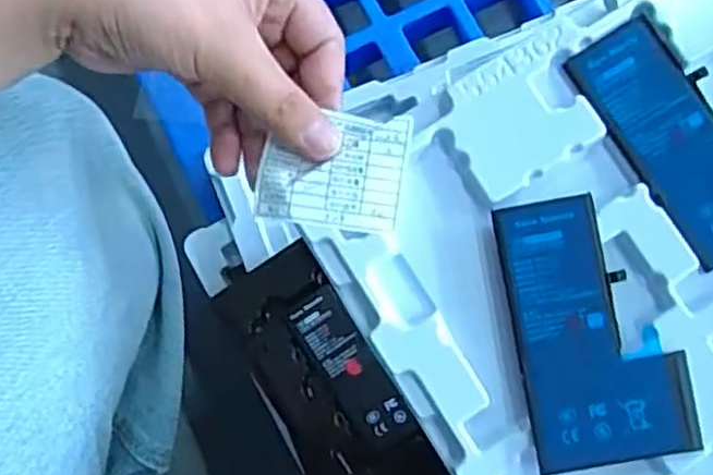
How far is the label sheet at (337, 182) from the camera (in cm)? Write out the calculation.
Endpoints: (257, 172), (403, 172)
Actual size ≈ 5.9 cm
Size in pixels = 403 - 257 = 146 px
Focal length ≈ 750 px
Distance = focal length * actual size / size in pixels = 750 * 5.9 / 146 = 30.3 cm
